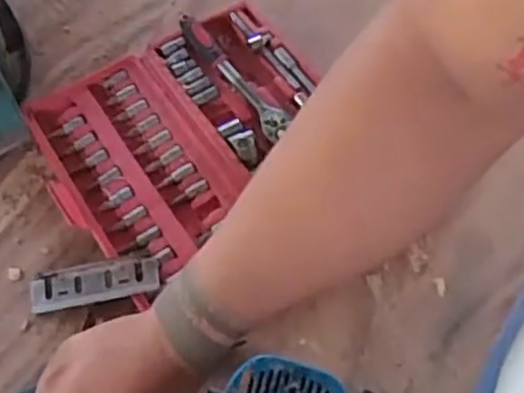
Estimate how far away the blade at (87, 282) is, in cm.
59.2
